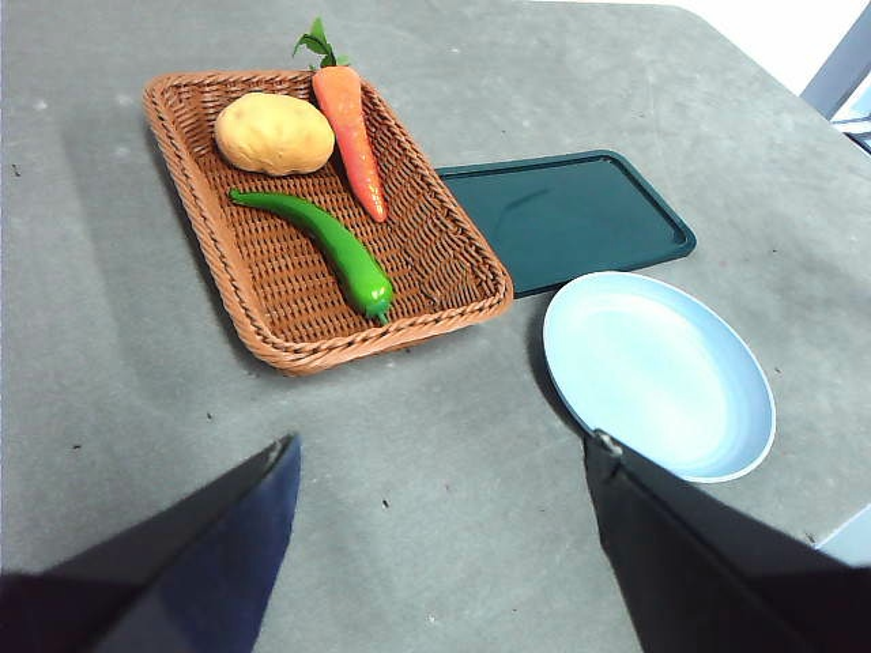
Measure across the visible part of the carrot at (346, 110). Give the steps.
True size ≈ 16.1 cm
Opposite edges: (312, 29), (386, 206)
Apparent size = √((386 - 312)² + (206 - 29)²) = 192 px
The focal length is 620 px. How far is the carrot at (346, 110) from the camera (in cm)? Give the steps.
Depth = focal length · true size / apparent size = 620 · 16.1 / 192 = 52.0 cm
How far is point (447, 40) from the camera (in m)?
0.779
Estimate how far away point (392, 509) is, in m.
0.384
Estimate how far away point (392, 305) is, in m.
0.469
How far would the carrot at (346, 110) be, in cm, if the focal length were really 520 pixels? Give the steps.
Depth = focal length · true size / apparent size = 520 · 16.1 / 192 = 43.6 cm
